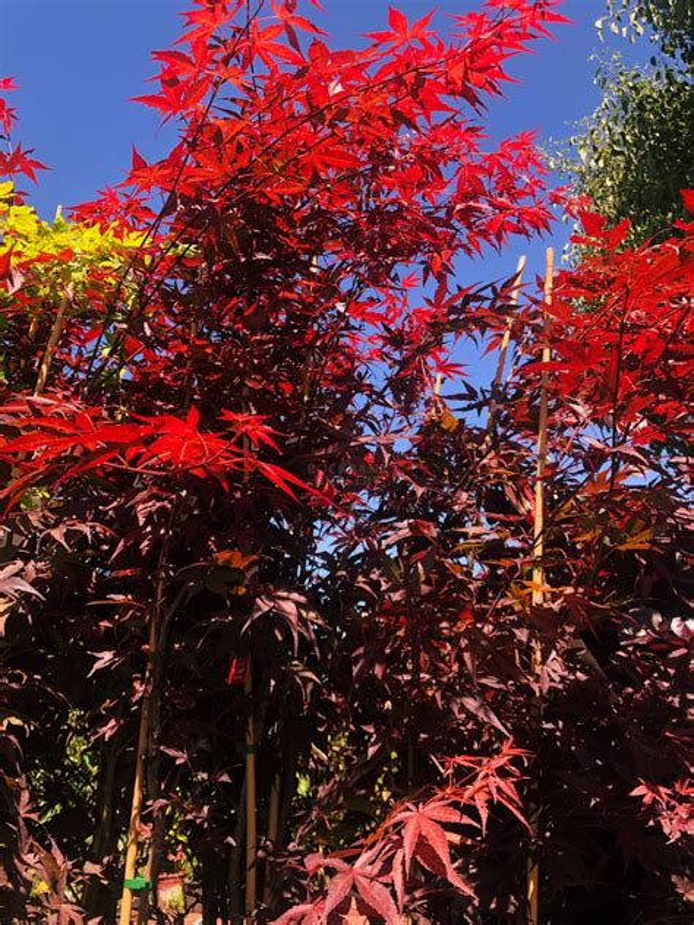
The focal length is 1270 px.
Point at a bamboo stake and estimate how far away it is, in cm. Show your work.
Pixel: (251, 796)
Opposite edges: (251, 662), (251, 914)
Apparent size = 914 - 662 = 252 px
True size ≈ 38.0 cm
Depth = focal length · true size / apparent size = 1270 · 38.0 / 252 = 191.5 cm
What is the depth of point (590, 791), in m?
1.803
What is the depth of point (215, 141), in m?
1.837
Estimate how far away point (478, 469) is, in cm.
207.3
